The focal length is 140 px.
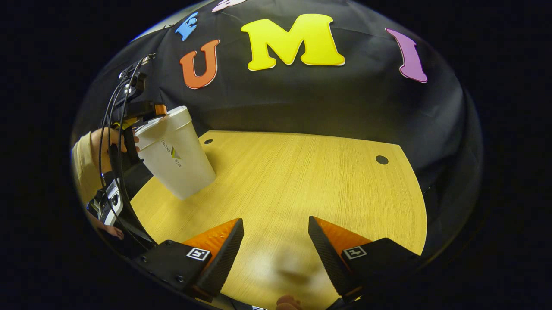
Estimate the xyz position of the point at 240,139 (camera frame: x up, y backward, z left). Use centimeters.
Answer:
(10.4, -62.9, 17.0)

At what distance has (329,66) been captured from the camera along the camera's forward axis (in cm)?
33.2

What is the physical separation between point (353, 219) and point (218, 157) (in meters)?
0.53

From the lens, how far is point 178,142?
29.4 centimetres

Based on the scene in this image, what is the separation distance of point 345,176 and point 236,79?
577mm

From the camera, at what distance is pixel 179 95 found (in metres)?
0.61

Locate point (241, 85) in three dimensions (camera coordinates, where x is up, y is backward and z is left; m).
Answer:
(0.345, -0.486, 0.147)

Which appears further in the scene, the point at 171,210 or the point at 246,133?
the point at 246,133

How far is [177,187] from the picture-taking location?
0.35m

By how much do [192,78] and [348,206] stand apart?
0.92 meters

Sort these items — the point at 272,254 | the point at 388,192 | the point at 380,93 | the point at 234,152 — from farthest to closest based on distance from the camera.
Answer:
the point at 234,152
the point at 380,93
the point at 388,192
the point at 272,254

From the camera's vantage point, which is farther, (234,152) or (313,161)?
(234,152)

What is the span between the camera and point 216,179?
438mm

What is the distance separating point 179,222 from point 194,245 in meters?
0.35

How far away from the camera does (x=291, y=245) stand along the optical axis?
23.9 cm

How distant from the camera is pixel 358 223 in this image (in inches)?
9.46

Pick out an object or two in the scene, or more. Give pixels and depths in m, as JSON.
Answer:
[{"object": "white desktop bin", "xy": [177, 155], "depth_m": 0.307}, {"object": "wooden table", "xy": [302, 181], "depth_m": 0.380}]

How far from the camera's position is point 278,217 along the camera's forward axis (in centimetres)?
29.5
